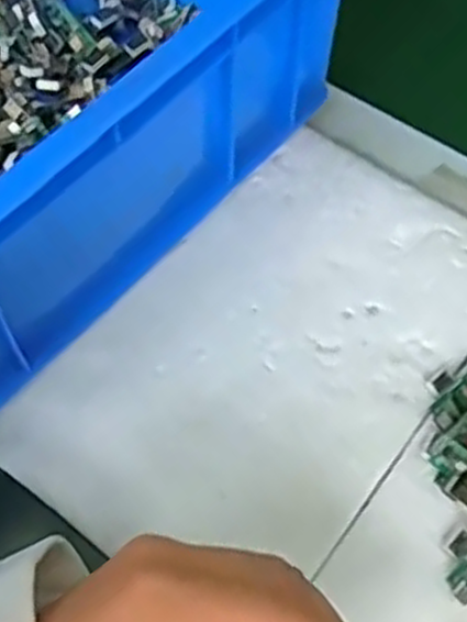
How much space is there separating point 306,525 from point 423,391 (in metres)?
0.086

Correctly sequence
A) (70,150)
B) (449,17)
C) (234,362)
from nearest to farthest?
1. (70,150)
2. (234,362)
3. (449,17)

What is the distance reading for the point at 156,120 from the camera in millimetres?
351

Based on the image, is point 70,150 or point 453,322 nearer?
point 70,150

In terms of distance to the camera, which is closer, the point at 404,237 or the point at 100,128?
the point at 100,128

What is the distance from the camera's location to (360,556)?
377 mm

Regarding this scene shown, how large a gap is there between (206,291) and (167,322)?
2.6 cm

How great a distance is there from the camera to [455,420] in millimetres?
399

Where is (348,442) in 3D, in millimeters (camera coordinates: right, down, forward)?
(52, 60, 396)

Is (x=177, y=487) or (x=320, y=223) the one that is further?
(x=320, y=223)

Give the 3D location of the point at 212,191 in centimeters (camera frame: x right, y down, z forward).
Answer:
(-1.1, -6.2, 43.9)

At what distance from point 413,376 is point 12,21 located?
0.294 meters

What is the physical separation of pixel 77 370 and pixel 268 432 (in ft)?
0.313

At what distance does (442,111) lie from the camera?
2.592 ft

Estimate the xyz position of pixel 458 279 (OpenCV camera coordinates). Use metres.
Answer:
(0.113, -0.016, 0.439)

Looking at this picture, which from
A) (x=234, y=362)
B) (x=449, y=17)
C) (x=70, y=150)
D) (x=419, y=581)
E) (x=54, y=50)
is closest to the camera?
(x=70, y=150)

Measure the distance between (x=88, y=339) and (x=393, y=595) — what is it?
0.590ft

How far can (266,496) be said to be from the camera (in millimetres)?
384

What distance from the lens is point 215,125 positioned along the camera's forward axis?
1.312 ft

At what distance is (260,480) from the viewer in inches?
15.21

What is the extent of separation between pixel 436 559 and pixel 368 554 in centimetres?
2.9

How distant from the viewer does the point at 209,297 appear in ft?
1.398

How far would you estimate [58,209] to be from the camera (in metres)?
0.334
